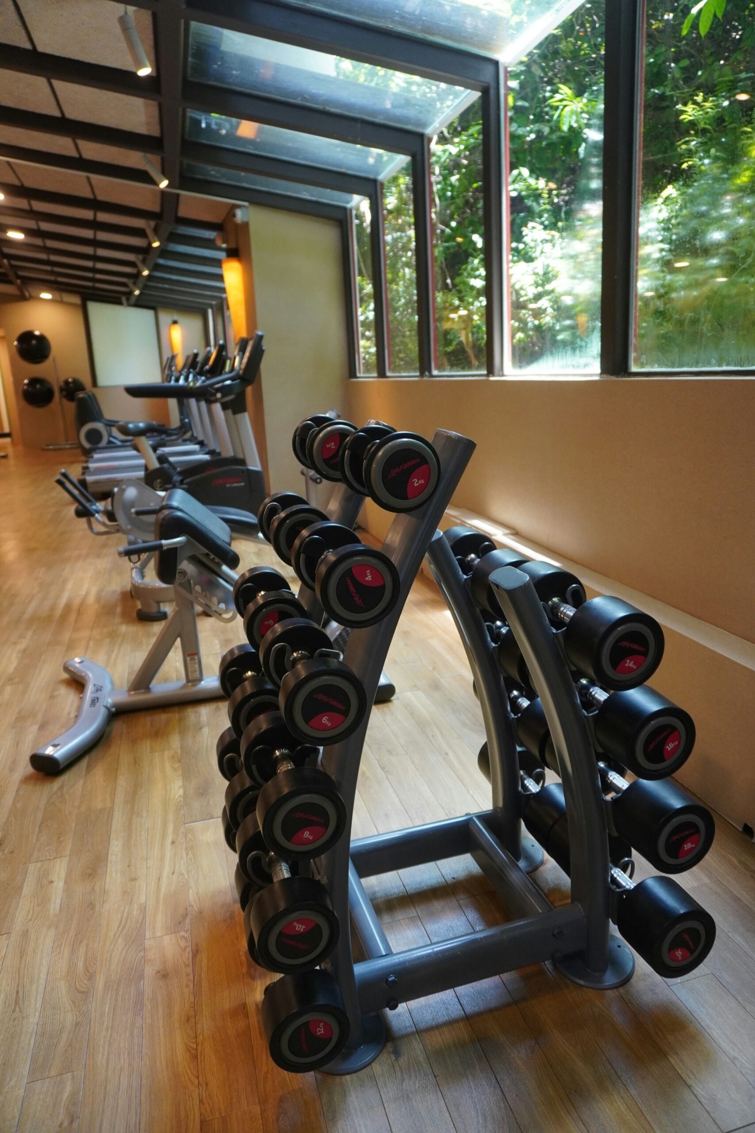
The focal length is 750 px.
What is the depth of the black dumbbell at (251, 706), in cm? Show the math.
Edge pixels: (231, 725), (276, 688)
Actual span: about 10.4 cm
Span in pixels = sqrt((276 - 231)^2 + (725 - 688)^2) = 58 px
Depth = focal length * actual span / span in pixels = 750 * 10.4 / 58 = 134.5 cm
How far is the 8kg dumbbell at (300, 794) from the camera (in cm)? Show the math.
Edge pixels: (275, 712), (312, 858)
Actual span: about 22.2 cm
Span in pixels = sqrt((312 - 275)^2 + (858 - 712)^2) = 151 px
Depth = focal length * actual span / span in pixels = 750 * 22.2 / 151 = 110.3 cm
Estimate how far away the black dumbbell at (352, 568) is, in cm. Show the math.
Edge pixels: (295, 539), (391, 609)
Actual span: about 17.1 cm
Span in pixels = sqrt((391 - 295)^2 + (609 - 539)^2) = 119 px
Depth = focal length * actual span / span in pixels = 750 * 17.1 / 119 = 107.8 cm
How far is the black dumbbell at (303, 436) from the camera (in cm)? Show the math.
Edge pixels: (326, 413), (302, 465)
Actual span: about 11.7 cm
Span in pixels = sqrt((326 - 302)^2 + (465 - 413)^2) = 57 px
Depth = focal length * actual span / span in pixels = 750 * 11.7 / 57 = 153.9 cm
